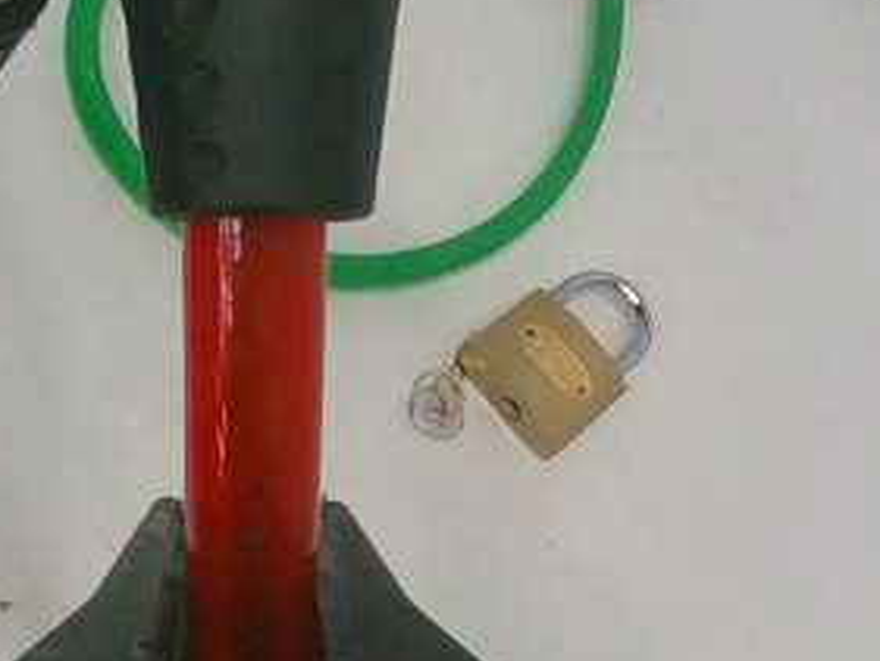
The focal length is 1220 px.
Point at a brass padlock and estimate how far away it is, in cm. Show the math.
Position in the image: (537, 361)
Endpoints: (495, 322), (589, 423)
Size in the image = sqrt((589 - 495)**2 + (423 - 322)**2) = 138 px
Actual size ~ 4.6 cm
Distance from the camera = focal length * actual size / size in the image = 1220 * 4.6 / 138 = 40.7 cm
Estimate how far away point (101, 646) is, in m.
0.096
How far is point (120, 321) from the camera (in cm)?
40.0
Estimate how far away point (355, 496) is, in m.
0.398
